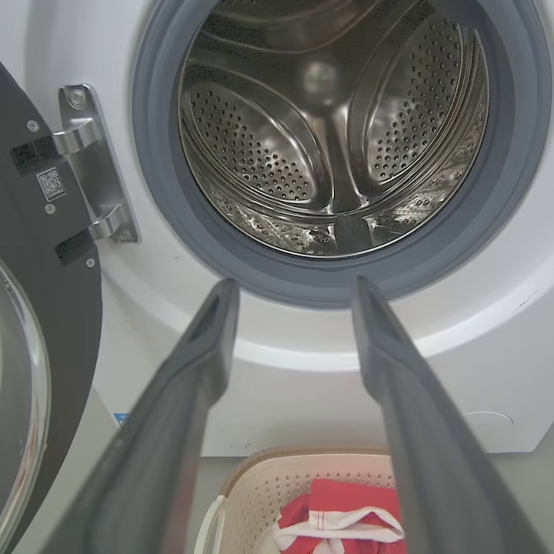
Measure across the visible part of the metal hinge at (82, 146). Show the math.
Actual size ≈ 12.6 cm
Endpoints: (64, 86), (111, 239)
Apparent size = √((111 - 64)² + (239 - 86)²) = 160 px
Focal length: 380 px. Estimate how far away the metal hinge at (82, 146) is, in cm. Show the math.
Depth = focal length · actual size / apparent size = 380 · 12.6 / 160 = 29.9 cm
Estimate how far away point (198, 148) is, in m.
0.711
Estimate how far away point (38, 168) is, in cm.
26.0
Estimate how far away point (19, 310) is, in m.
0.189
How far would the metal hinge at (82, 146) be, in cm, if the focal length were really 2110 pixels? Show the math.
Depth = focal length · actual size / apparent size = 2110 · 12.6 / 160 = 166.2 cm
